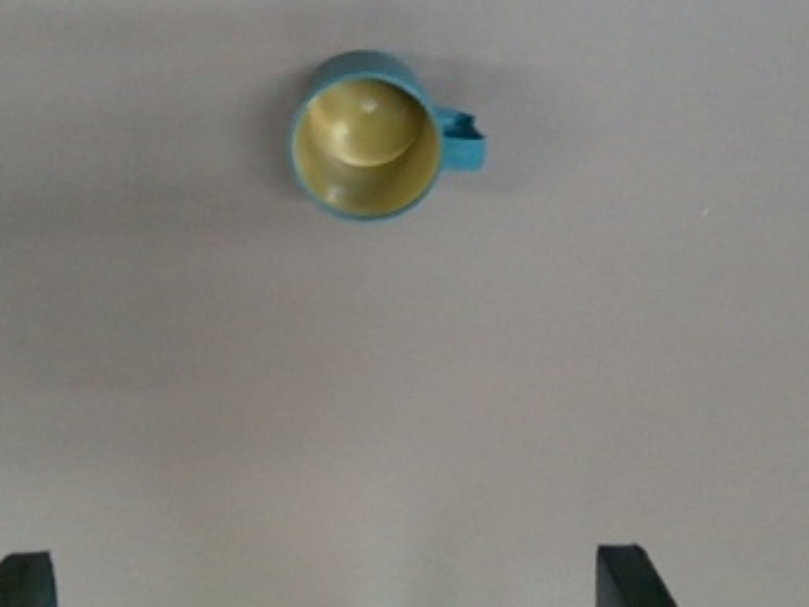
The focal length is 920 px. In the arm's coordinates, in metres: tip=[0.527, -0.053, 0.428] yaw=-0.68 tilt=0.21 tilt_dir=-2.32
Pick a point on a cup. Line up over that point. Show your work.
Cup: pixel (373, 143)
Where the gripper would land: (372, 109)
Offset right in the image ≈ 0.001 m
Offset up in the image ≈ -0.021 m
Image right, in the arm's axes = (cos(yaw), sin(yaw)) = (cos(-0.68), sin(-0.68)) = (0.778, -0.629)
Image up, in the arm's axes = (-sin(yaw), cos(yaw)) = (0.629, 0.778)
Move = offset right * image right + offset up * image up = 0.001 * (0.778, -0.629) + (-0.021) * (0.629, 0.778) = (-0.012, -0.017) m
New position = tip + move = (0.527, -0.053) + (-0.012, -0.017) = (0.515, -0.070) m
Length of the move = sqrt((-0.012)^2 + (-0.017)^2) = 0.021 m
Lined up before moving (within 0.02 m)? 0.021 >= 0.02, so no
